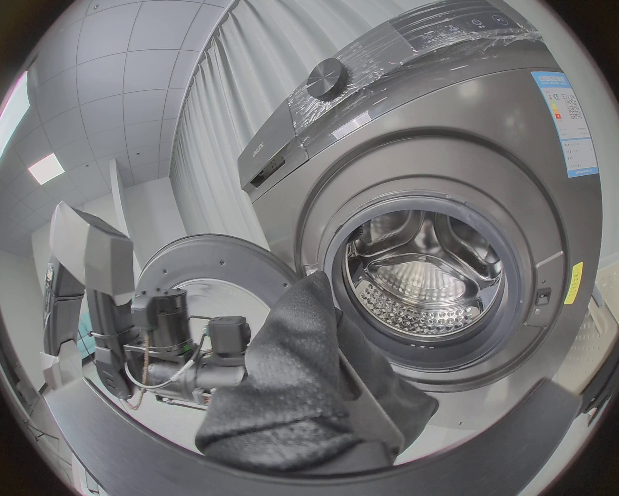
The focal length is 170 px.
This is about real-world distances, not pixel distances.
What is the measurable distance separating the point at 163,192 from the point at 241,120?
3587mm

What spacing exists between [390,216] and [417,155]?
0.346 metres

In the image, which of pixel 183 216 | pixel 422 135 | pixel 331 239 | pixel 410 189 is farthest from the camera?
pixel 183 216

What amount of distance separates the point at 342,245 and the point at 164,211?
4416 millimetres

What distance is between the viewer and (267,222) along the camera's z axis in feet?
1.235

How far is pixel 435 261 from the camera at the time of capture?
42.6 centimetres

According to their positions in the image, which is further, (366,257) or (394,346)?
(366,257)

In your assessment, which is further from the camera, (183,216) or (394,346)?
(183,216)

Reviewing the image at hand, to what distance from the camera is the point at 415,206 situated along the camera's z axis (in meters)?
0.174

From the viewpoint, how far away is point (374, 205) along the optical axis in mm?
207

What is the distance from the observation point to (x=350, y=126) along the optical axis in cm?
17.6

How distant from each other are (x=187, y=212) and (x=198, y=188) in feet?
3.972

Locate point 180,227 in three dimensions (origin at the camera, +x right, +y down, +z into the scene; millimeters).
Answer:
(-2989, -463, 3245)

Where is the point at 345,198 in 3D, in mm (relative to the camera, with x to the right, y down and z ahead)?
(51, -73, 239)

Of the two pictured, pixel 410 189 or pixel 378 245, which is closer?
pixel 410 189

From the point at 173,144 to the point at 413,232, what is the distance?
4022 mm

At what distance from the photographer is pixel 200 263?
285 mm

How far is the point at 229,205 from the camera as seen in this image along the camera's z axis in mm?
1470

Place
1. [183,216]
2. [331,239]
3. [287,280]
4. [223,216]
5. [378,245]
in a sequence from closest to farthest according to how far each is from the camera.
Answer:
[331,239] → [287,280] → [378,245] → [223,216] → [183,216]

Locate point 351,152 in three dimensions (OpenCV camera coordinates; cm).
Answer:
(5.3, -12.2, 19.4)

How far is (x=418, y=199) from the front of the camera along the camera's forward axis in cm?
16.7

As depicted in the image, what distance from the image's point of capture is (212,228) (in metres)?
1.996

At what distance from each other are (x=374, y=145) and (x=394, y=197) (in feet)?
0.222
